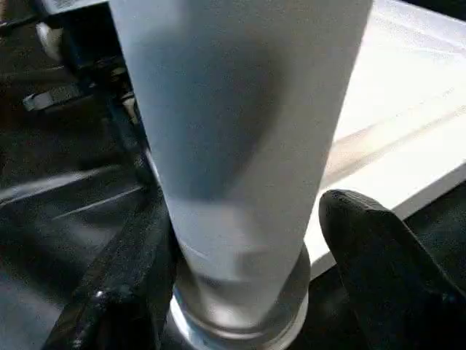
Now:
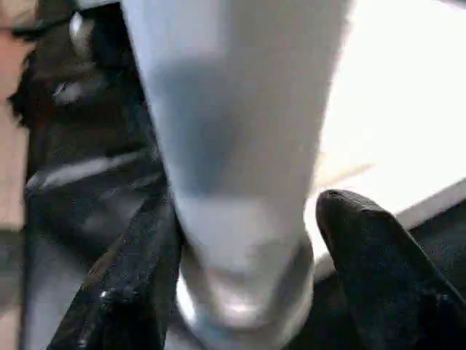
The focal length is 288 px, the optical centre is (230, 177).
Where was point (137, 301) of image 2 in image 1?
on the gripper
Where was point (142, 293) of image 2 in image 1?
on the gripper
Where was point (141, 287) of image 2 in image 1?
on the gripper
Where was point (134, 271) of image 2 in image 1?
on the gripper
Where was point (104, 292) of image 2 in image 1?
on the gripper
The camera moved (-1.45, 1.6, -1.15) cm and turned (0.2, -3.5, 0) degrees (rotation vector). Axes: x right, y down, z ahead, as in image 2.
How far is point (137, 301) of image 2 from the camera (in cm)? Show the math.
Same point in image 1: it moves with the camera, so can't triangulate
Depth ≈ 6.1 cm
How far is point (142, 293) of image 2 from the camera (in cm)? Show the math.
Same point in image 1: it moves with the camera, so can't triangulate
Depth ≈ 6.2 cm
